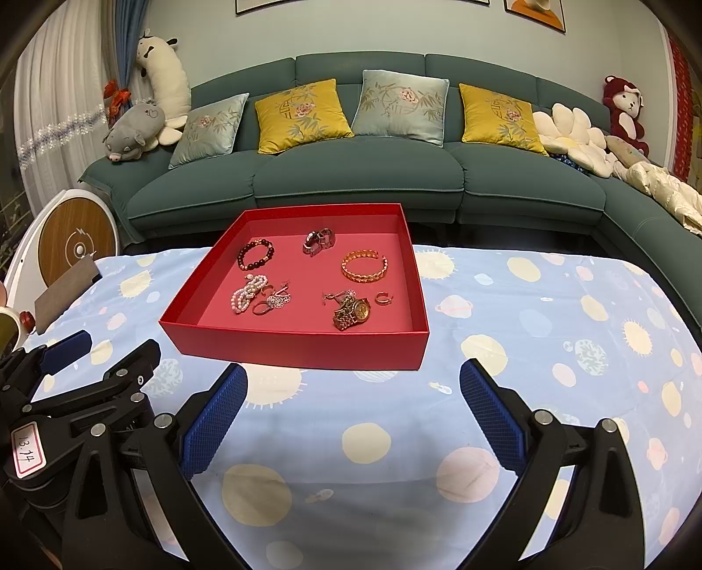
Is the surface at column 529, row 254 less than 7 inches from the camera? No
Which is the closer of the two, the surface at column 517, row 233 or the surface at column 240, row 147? Going with the surface at column 517, row 233.
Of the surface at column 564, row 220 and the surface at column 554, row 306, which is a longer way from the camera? The surface at column 564, row 220 sits farther back.
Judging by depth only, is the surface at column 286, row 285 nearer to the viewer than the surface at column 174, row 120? Yes
